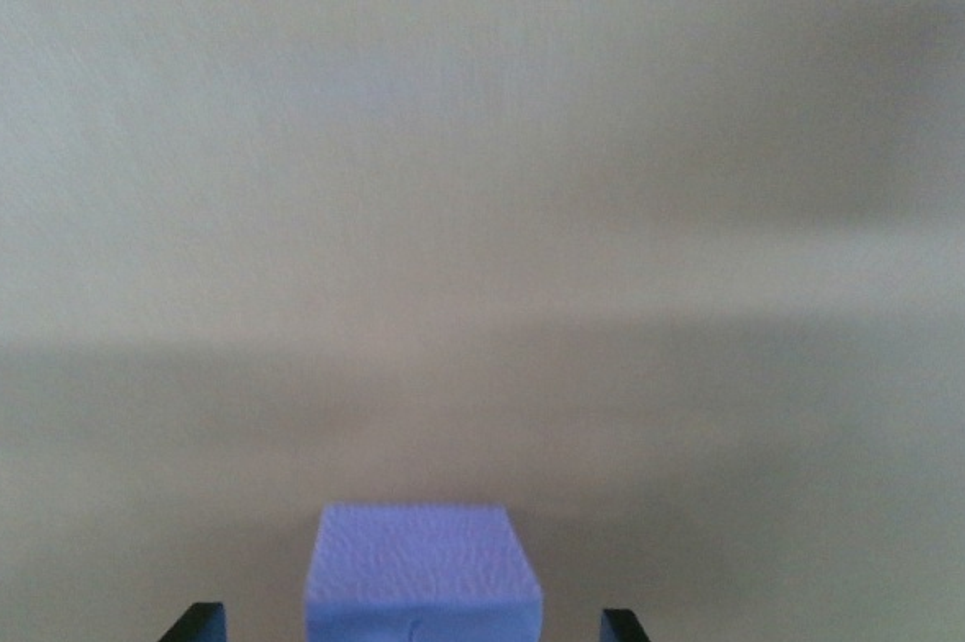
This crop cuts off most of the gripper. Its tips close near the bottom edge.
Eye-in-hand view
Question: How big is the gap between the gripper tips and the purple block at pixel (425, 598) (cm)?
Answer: 2.6 cm

